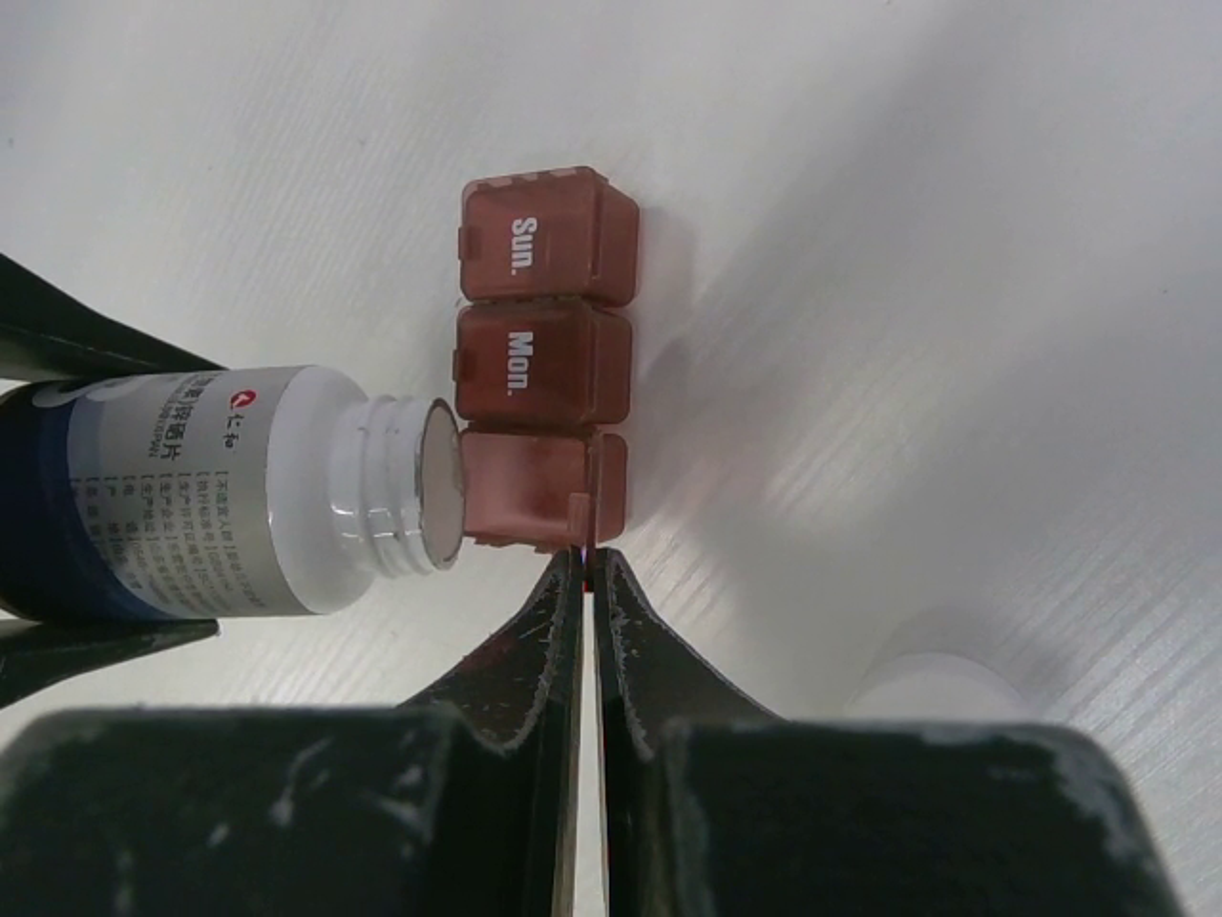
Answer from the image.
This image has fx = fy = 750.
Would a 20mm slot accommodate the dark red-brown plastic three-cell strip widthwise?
no
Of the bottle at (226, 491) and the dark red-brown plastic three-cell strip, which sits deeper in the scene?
the dark red-brown plastic three-cell strip
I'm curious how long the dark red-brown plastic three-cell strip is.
86mm
